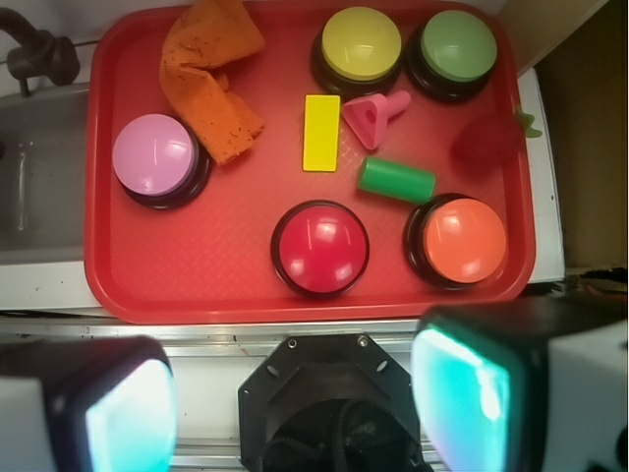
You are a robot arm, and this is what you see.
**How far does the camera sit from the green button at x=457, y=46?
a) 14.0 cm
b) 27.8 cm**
b)

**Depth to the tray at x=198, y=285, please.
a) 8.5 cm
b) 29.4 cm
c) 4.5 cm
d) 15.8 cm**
b)

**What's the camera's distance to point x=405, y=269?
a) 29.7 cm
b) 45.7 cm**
a)

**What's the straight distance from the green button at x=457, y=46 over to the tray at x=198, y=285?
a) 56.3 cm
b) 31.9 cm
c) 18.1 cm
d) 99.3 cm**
b)

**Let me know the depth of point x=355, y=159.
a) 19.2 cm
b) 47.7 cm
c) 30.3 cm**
c)

